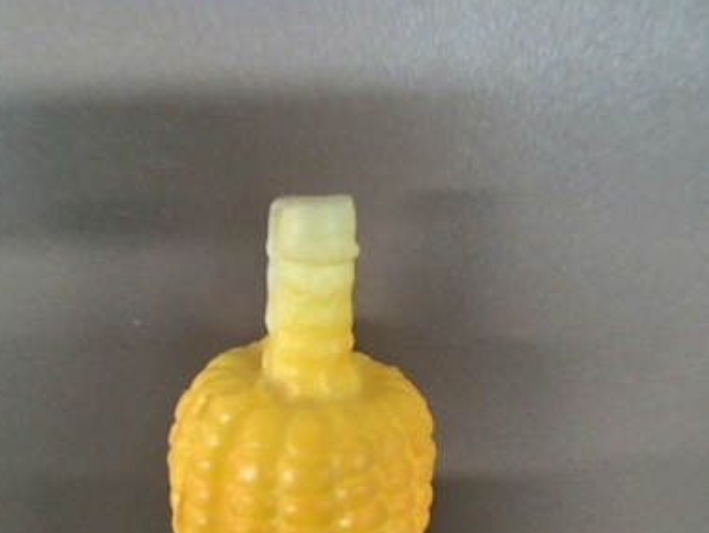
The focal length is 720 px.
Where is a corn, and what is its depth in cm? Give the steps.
Position in the image: (299, 437)
Endpoints: (169, 467), (433, 467)
Apparent span = 433 − 169 = 264 px
Physical span ≈ 4.7 cm
Depth = focal length × physical span / apparent span = 720 × 4.7 / 264 = 12.8 cm
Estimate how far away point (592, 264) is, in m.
0.15
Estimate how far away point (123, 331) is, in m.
0.15
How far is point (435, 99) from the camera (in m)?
0.14
